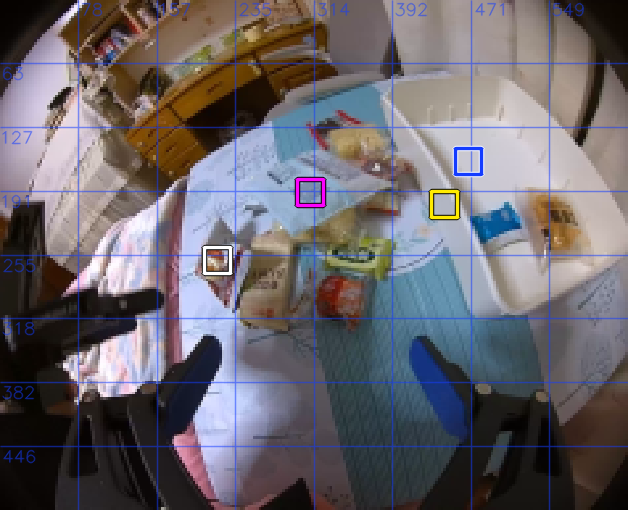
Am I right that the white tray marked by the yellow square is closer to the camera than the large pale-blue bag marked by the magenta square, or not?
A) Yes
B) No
A
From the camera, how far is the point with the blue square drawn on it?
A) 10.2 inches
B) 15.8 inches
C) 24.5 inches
A
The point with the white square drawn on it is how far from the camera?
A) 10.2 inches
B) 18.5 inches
A
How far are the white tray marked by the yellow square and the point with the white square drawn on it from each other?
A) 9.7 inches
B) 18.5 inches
A
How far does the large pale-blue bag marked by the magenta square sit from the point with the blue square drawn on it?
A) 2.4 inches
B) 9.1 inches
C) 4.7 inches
B
